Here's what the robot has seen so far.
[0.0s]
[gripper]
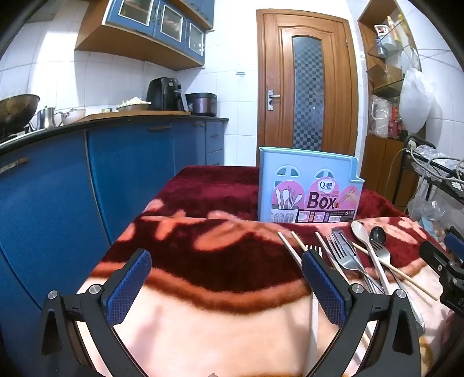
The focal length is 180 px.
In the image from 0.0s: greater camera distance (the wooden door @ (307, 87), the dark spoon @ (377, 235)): The wooden door
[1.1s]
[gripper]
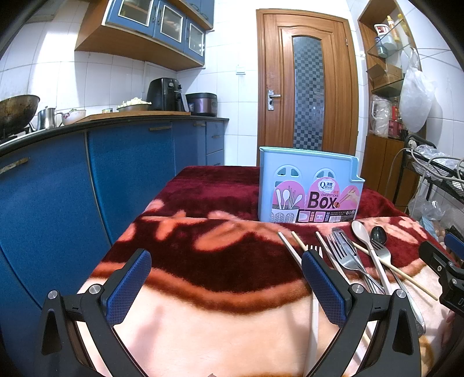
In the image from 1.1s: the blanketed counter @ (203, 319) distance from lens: 12.1 cm
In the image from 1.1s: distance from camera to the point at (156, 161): 73.5 cm
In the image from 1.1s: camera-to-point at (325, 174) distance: 23.9 cm
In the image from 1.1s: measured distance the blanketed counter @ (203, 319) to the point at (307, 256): 9.6 cm
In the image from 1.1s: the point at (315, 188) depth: 24.7 cm
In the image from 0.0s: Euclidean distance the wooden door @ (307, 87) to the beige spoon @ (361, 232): 141.5 cm
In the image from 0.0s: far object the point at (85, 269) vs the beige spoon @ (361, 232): The point at (85, 269)
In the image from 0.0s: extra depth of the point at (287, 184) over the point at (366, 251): 7.5 cm
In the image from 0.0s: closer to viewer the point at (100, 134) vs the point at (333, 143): The point at (100, 134)
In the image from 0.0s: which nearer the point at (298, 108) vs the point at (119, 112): The point at (119, 112)
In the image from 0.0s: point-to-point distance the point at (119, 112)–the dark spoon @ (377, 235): 72.9 cm
